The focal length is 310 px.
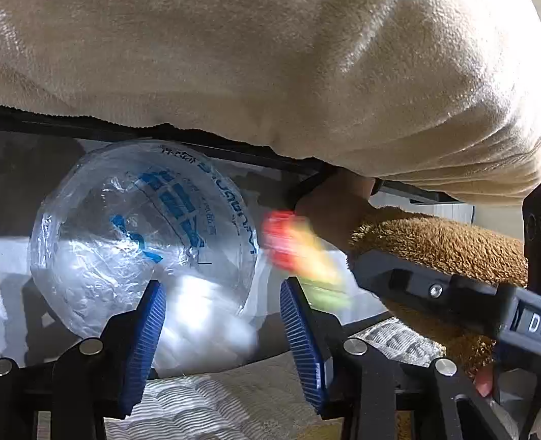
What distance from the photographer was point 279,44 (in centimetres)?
8.4

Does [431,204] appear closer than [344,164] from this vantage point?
No

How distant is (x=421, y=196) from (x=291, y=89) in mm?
806

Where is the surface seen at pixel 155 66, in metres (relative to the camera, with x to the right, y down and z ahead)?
(-0.037, -0.052, 0.091)

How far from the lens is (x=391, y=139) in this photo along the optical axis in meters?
0.155

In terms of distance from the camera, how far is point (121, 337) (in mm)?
82

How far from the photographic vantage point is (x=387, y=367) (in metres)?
0.075

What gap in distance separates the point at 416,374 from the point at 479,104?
0.112m

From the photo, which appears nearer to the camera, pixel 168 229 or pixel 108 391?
pixel 108 391

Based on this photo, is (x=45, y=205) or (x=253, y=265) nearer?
(x=45, y=205)

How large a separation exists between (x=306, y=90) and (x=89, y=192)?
371 mm

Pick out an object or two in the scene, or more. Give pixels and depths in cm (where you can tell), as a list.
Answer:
- white wad (203, 325): 39.4 cm
- clear bag (142, 238)

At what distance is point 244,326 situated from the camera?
0.553m

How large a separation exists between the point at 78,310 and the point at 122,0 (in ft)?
1.114

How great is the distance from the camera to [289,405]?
1.065 feet

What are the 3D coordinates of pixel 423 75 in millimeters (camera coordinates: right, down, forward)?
(57, -51, 96)

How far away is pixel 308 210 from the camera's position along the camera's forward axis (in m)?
0.540

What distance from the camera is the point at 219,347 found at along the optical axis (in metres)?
0.518
